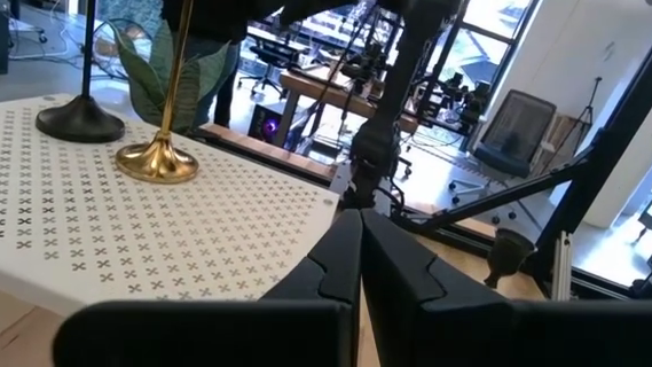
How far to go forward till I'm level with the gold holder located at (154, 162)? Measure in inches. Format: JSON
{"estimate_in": 7.8}
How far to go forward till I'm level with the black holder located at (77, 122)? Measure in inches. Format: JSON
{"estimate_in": 8.6}
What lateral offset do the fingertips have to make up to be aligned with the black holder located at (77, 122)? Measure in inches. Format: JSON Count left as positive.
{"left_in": 9.1}
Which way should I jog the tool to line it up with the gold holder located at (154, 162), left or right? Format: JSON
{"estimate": "left"}
